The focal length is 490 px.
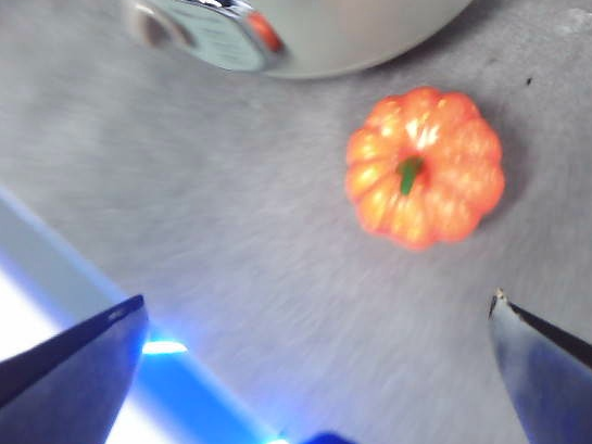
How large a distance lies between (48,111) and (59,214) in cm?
8.0

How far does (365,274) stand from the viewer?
11.46 inches

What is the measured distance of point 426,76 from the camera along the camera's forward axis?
0.294 m

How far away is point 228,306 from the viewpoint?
31.4 cm

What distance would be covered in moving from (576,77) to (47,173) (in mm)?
356

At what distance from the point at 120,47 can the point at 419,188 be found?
25.5 cm

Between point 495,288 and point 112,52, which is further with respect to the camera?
point 112,52

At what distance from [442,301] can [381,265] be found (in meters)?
0.040

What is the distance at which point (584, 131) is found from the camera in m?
0.263

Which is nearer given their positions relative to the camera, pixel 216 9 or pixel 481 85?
pixel 216 9

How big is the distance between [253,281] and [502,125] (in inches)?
6.95

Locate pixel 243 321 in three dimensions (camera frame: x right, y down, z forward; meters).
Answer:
(-0.033, 0.063, 0.310)

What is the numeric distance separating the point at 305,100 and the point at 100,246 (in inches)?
6.85

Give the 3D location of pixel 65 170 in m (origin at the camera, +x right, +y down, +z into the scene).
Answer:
(-0.166, -0.037, 0.365)

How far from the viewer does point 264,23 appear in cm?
22.6

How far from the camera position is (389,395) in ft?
0.913

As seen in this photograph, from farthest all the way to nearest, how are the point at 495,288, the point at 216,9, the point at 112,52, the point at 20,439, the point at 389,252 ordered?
the point at 112,52 > the point at 389,252 > the point at 495,288 > the point at 216,9 > the point at 20,439

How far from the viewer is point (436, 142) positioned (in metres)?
0.236

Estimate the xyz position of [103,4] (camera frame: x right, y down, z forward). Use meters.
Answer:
(-0.144, -0.163, 0.375)

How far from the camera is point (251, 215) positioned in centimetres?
31.8

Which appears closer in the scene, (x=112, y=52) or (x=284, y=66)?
(x=284, y=66)

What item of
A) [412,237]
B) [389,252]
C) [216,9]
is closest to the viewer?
[216,9]

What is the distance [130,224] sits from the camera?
343 millimetres
